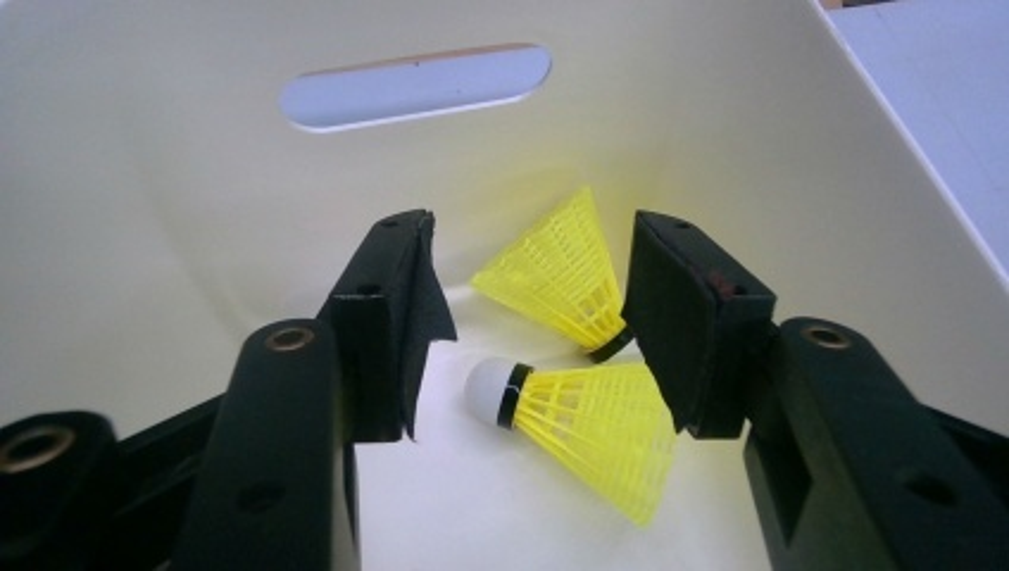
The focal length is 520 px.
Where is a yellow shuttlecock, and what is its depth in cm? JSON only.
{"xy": [591, 412], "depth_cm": 18.5}
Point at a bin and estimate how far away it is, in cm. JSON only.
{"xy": [191, 210], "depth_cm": 15.8}
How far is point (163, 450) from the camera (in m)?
0.07
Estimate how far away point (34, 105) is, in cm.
11.2
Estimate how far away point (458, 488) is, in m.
0.21
